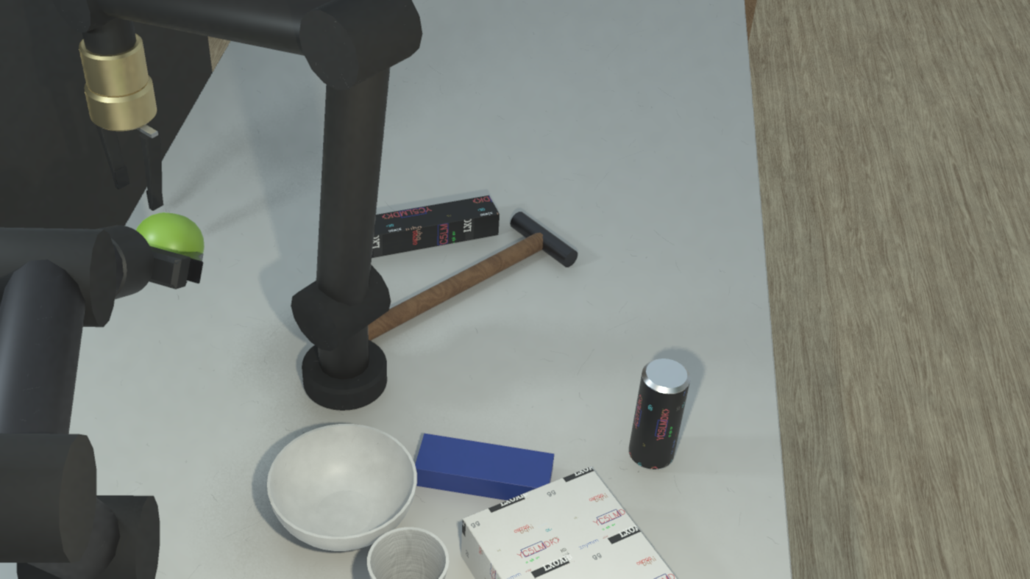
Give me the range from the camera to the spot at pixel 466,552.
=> ~4.1 feet
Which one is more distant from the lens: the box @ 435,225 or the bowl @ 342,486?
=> the box
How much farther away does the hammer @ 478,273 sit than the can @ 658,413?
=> ~0.9 feet
